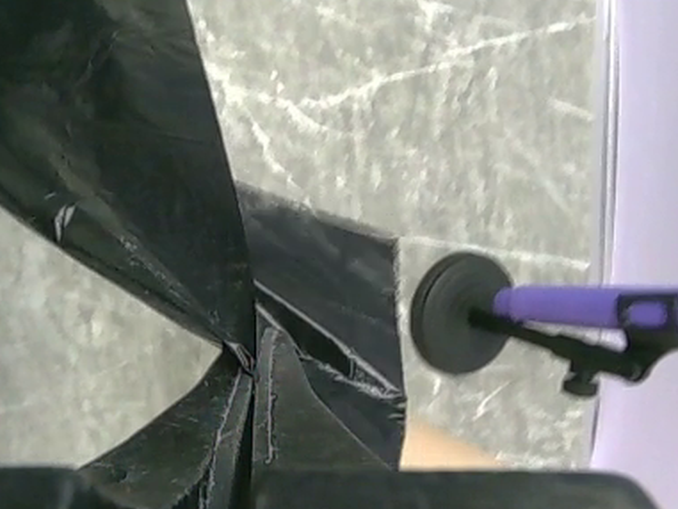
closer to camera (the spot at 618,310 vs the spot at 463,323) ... The spot at 618,310.
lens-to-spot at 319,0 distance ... 21.2 in.
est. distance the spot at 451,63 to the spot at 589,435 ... 17.4 in.
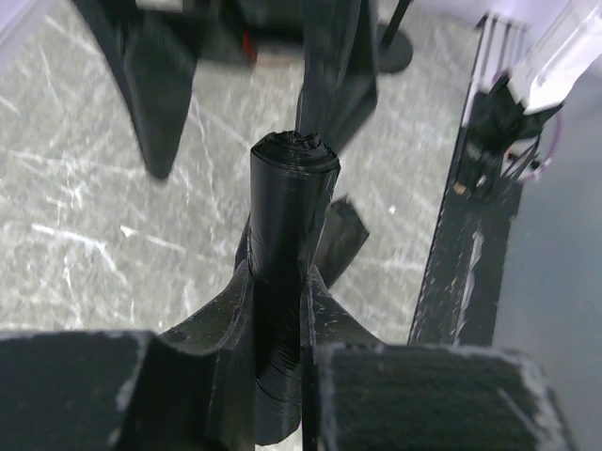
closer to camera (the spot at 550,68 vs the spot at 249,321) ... The spot at 249,321.
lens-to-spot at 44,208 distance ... 19.7 in.
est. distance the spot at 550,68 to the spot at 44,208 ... 26.3 in.
